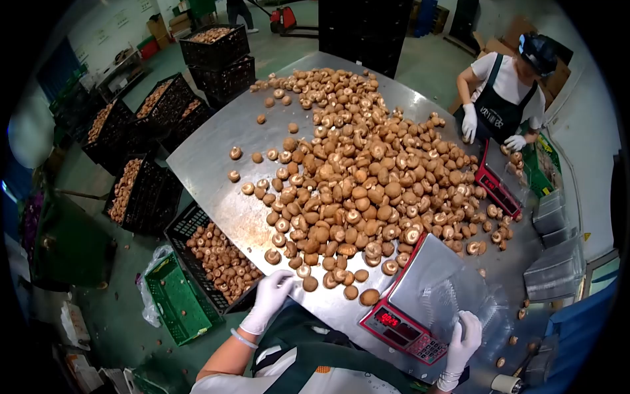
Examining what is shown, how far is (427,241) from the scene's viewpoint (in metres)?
0.478

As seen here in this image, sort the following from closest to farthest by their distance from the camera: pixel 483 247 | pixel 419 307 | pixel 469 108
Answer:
pixel 419 307
pixel 483 247
pixel 469 108

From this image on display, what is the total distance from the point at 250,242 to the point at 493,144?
1215 millimetres

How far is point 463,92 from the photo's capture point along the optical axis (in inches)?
29.93

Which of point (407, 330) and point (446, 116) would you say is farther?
point (446, 116)

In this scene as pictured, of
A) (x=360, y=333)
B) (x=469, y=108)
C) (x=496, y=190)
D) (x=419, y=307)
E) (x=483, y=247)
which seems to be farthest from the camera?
(x=469, y=108)

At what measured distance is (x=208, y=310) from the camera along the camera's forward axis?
1073 millimetres

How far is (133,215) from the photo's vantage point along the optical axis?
3.285ft

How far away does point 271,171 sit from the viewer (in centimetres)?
70.3

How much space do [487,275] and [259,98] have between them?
1277mm

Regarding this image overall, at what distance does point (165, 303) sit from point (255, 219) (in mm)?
1354

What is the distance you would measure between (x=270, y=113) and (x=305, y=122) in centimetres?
17.1

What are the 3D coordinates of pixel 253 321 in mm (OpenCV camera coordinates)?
(-131, 263, 361)

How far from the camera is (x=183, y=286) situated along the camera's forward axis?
1.278 m

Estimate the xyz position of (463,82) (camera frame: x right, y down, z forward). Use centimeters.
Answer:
(79.2, -61.9, 74.4)

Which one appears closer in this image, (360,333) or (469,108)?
(360,333)

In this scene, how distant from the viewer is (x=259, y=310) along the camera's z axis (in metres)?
0.381

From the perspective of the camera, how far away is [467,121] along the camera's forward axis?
0.732 m

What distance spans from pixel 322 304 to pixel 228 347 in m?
0.291

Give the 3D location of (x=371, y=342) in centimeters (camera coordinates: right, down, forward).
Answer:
(16.4, 41.6, 46.2)

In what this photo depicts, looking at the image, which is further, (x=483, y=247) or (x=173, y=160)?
(x=173, y=160)

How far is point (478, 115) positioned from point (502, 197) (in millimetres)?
436

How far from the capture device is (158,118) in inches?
46.99
